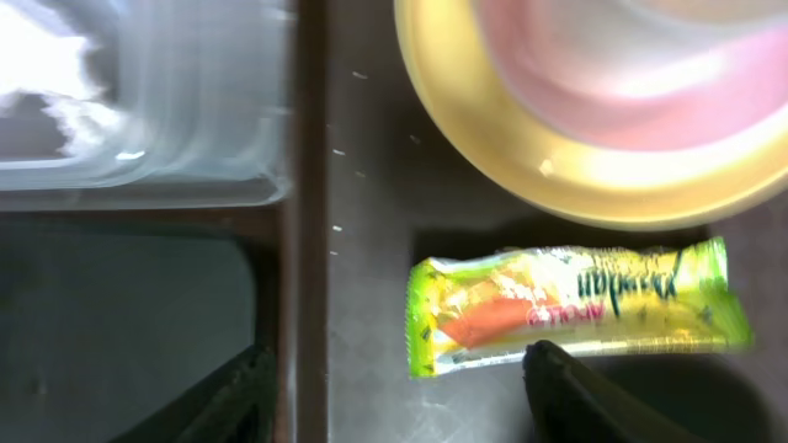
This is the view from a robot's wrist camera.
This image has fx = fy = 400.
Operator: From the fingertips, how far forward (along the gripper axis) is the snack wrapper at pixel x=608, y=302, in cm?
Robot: That'd be 6.8 centimetres.
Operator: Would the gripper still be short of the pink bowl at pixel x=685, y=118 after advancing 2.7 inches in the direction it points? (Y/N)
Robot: Y
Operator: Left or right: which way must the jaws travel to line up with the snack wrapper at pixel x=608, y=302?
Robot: right
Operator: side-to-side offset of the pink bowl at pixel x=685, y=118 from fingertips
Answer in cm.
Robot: About 11.8 centimetres right.
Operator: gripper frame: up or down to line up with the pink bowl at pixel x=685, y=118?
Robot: To aim directly at the pink bowl at pixel x=685, y=118, the end effector must shift, in its own frame, up.
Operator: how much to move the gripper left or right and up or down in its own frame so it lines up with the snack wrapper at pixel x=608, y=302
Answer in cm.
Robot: It's 9.2 centimetres right and 3.4 centimetres down in the gripper's frame.
